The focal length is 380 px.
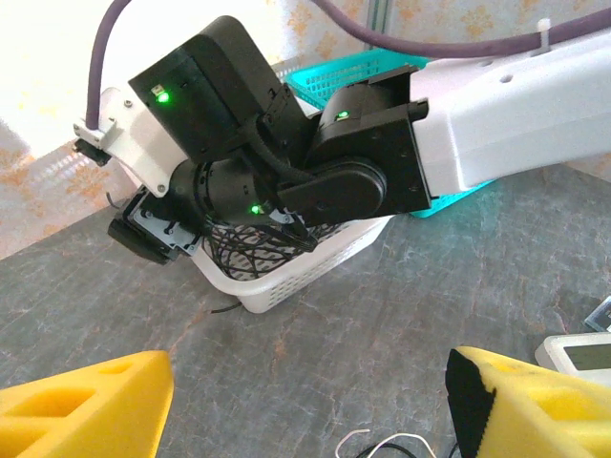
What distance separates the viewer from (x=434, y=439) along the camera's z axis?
0.329 metres

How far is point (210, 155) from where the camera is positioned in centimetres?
22.0

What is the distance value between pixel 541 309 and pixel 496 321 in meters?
0.058

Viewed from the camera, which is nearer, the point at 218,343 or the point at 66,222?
the point at 218,343

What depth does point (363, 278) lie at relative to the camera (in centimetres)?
45.4

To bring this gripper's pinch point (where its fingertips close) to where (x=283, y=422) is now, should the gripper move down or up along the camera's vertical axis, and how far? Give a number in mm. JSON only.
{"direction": "down", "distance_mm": 140}

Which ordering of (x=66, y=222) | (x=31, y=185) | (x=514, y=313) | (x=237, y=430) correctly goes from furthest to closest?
(x=66, y=222)
(x=31, y=185)
(x=514, y=313)
(x=237, y=430)

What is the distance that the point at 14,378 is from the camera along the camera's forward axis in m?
0.367

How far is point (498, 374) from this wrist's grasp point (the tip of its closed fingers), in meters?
0.043

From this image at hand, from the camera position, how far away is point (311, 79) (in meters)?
0.645

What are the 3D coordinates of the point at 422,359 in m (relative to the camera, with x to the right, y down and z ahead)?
(0.124, 0.132, 0.382)

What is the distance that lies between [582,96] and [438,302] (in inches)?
12.11

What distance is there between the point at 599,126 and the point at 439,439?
0.284 metres

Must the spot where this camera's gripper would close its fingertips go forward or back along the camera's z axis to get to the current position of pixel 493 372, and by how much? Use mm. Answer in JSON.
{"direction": "back", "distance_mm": 19}

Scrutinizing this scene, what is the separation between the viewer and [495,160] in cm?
18.4

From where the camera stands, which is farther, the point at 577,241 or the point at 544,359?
the point at 577,241

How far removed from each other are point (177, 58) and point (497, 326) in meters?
0.403

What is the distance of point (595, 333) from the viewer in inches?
14.81

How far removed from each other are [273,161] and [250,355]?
0.245 m

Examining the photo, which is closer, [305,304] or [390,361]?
[390,361]

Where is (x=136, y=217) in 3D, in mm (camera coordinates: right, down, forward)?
(-122, -9, 276)

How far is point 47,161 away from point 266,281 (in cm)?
36.2

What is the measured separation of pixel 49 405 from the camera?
0.241 ft

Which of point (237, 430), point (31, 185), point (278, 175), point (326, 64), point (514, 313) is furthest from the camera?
point (326, 64)

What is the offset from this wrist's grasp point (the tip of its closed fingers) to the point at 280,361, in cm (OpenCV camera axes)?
(-2.2, 9.9, 28.7)

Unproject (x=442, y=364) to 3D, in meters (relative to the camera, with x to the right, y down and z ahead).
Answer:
(0.143, 0.137, 0.377)

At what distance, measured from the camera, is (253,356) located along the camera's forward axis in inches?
15.12
